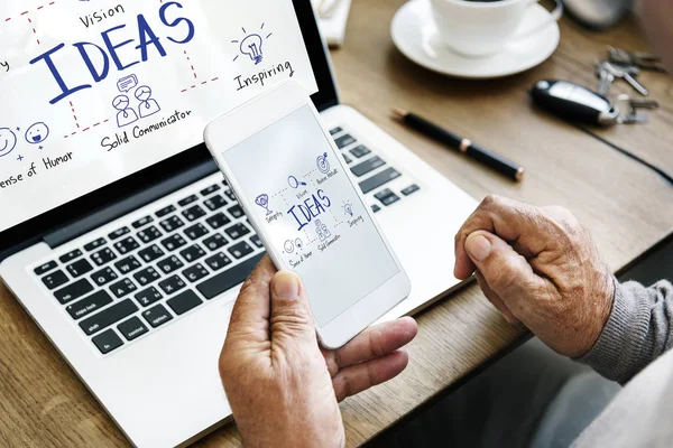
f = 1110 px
End to end, the laptop keyboard at (178, 255) spans about 24.0cm.
To fit around the black pen at (462, 145), the fingers should spread 1.0cm.
The photo places the car key fob at (574, 102) at a depth of 89.3cm.
The photo places the laptop keyboard at (178, 255) at a depth of 76.3cm.
In the comparison between the laptop key at (228, 278) and the metal key at (636, 59), the closer to the camera is the laptop key.
